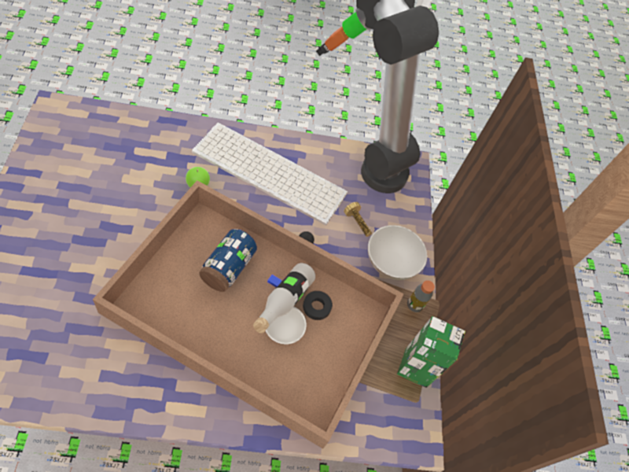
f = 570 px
distance from camera to the bowl at (397, 252)?
A. 10 ft B. 5 ft C. 7 ft
B
Which sits in front relative to the camera, the box at (431, 352) or the keyboard at (270, 173)?
A. the box B. the keyboard
A
Please tell me the depth of the surface at (226, 338) as seen from the camera.
A. 3 ft B. 2 ft C. 4 ft D. 7 ft
C
the depth at the bolt at (357, 216)?
A. 2 ft B. 5 ft
B
Range to the surface at (380, 460)? (in feet) A rough figure will do.
4 ft
So how much further back is the surface at (626, 375) than the surface at (459, 322), then?
A. 2 ft B. 5 ft C. 3 ft D. 1 ft
A
